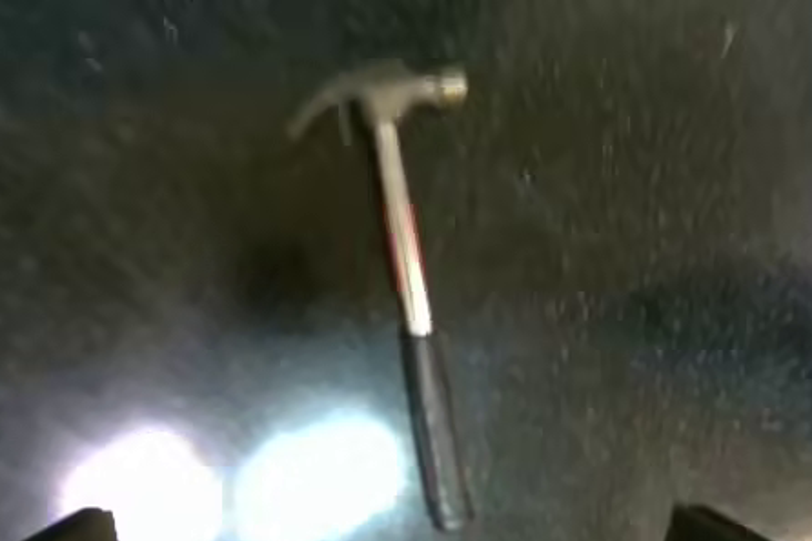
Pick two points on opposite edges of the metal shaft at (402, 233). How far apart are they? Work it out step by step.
Physical span ≈ 8.2 cm
Endpoints: (384, 122), (419, 336)
Apparent span = sqrt((419 - 384)^2 + (336 - 122)^2) = 217 px
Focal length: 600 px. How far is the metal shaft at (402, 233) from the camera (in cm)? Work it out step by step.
Depth = focal length * physical span / apparent span = 600 * 8.2 / 217 = 22.7 cm
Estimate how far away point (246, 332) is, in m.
0.228
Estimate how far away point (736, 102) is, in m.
0.263
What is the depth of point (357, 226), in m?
0.233
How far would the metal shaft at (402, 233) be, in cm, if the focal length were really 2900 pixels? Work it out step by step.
Depth = focal length * physical span / apparent span = 2900 * 8.2 / 217 = 109.6 cm
